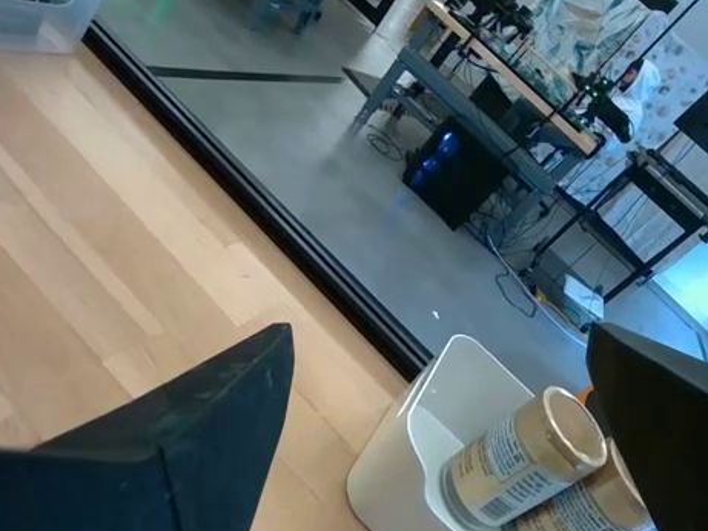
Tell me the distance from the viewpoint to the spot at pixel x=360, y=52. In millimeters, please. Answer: Around 4129 mm.
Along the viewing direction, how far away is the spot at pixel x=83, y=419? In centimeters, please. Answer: About 27.6 cm.
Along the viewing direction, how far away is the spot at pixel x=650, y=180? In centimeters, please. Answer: About 266.3 cm.
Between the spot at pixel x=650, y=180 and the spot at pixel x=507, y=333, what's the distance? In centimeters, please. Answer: They're about 123.4 cm apart.
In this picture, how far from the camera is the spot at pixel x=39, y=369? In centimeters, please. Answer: Somewhere near 28.1 cm.
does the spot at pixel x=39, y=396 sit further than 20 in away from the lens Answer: Nope.
